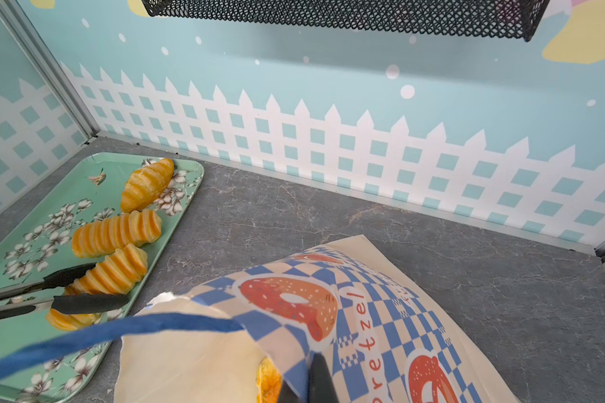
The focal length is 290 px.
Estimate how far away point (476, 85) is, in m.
0.40
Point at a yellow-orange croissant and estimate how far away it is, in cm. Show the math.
Location: (150, 179)
Opposite edges: (120, 206), (172, 160)
Span in the image = √((172 − 120)² + (206 − 160)²) = 69 px
Physical span ≈ 13.5 cm
Distance = focal length × physical span / span in the image = 290 × 13.5 / 69 = 56.7 cm
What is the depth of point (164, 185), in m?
0.60
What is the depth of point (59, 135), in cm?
73.4
